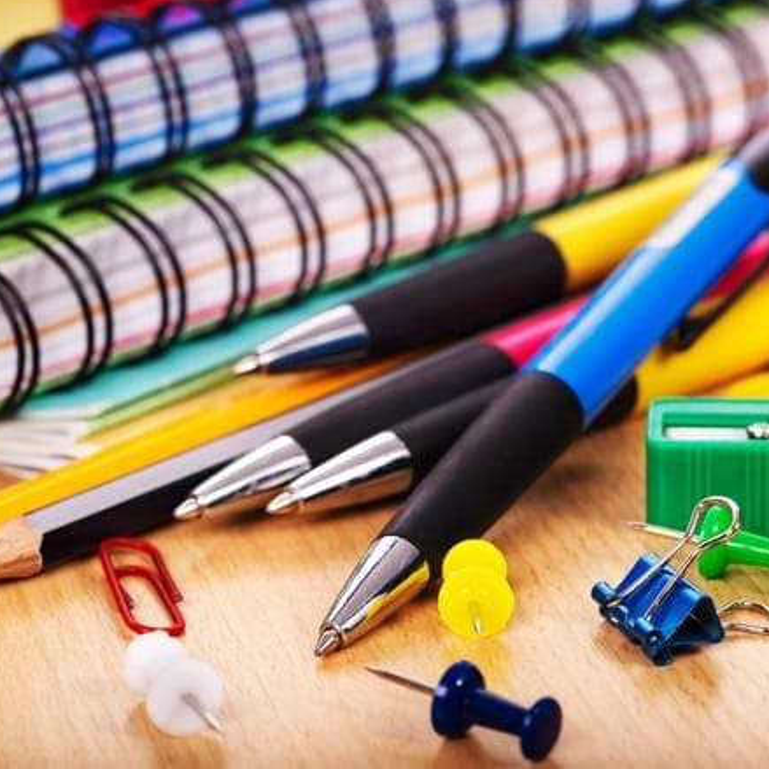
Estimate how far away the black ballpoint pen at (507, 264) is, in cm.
45.0
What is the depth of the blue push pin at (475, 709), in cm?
35.3
